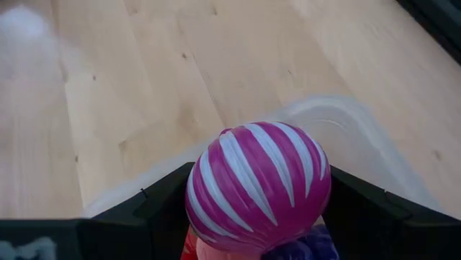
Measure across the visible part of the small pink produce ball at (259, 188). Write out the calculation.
Real span ≈ 4.7 cm
Opposite edges: (186, 188), (330, 188)
Apparent span = 330 - 186 = 144 px
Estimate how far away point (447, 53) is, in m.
0.156
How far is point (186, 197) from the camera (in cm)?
7.9
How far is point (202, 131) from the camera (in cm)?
18.9
